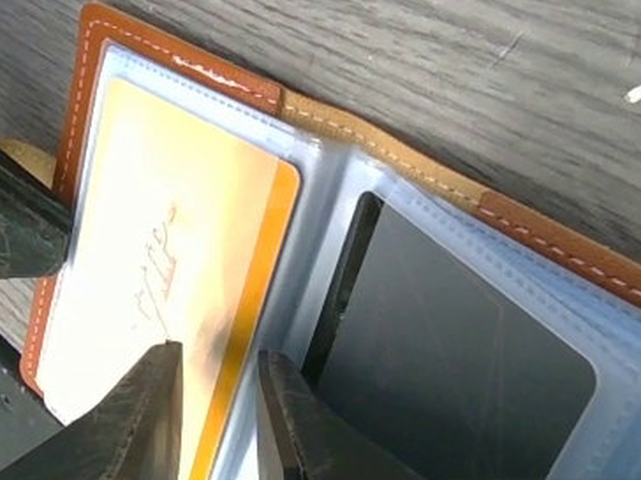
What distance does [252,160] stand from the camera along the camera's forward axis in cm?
14.0

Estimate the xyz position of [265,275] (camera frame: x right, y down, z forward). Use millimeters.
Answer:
(-11, 7, 141)

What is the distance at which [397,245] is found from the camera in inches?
5.04

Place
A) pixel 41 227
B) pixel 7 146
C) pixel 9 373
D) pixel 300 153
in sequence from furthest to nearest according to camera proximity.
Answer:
1. pixel 9 373
2. pixel 7 146
3. pixel 41 227
4. pixel 300 153

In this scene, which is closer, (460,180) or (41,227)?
(460,180)

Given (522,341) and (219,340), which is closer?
(522,341)

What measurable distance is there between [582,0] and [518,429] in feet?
0.208

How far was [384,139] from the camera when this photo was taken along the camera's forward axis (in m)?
0.134

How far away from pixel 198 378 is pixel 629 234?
3.34 inches

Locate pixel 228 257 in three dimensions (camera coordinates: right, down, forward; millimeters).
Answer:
(-18, 3, 146)

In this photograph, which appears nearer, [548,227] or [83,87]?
[548,227]

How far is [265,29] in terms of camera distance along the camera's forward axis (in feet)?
0.478

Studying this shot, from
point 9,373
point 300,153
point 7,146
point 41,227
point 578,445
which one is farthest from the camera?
point 9,373

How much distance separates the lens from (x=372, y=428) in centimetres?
13.4

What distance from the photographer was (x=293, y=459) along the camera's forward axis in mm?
91

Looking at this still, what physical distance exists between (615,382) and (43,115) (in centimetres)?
14.3

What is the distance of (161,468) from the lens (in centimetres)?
12.7

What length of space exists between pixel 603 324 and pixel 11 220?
118mm

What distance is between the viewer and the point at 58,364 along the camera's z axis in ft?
0.602

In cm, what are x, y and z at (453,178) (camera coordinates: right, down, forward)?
(2.1, -1.0, 12.7)

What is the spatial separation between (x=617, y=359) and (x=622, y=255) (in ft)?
0.057

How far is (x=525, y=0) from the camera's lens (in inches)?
4.72

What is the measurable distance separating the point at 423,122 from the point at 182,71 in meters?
0.051
